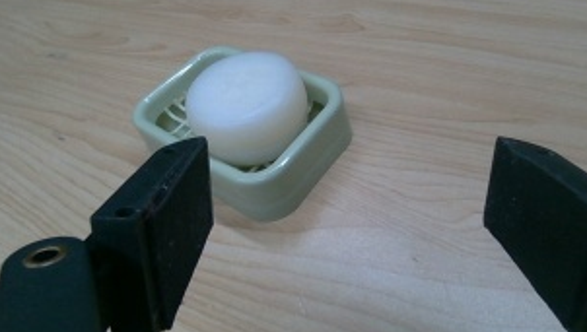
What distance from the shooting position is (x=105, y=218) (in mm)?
68

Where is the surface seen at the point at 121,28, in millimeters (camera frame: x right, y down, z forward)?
(-168, -136, 417)

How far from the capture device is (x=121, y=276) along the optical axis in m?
0.07

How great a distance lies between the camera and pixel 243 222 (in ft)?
0.78

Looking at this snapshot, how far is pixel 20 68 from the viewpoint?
41.1 centimetres

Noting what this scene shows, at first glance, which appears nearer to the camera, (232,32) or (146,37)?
(232,32)

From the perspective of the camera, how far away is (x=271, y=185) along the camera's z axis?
0.21 metres

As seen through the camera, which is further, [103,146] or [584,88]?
[103,146]

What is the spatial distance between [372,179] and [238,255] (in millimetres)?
83

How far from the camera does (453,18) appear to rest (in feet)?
1.01

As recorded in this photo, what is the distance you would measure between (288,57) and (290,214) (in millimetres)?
144

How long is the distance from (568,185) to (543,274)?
0.062ft

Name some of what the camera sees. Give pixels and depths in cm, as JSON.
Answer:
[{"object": "pale green slatted soap dish", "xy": [292, 183], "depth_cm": 22.2}]

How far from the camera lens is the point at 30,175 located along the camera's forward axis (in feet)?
1.00

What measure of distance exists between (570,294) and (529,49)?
0.802ft

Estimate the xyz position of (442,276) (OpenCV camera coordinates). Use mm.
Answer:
(68, 51, 192)

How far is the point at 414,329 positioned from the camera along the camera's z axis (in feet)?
0.59

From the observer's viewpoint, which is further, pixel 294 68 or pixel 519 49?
pixel 519 49
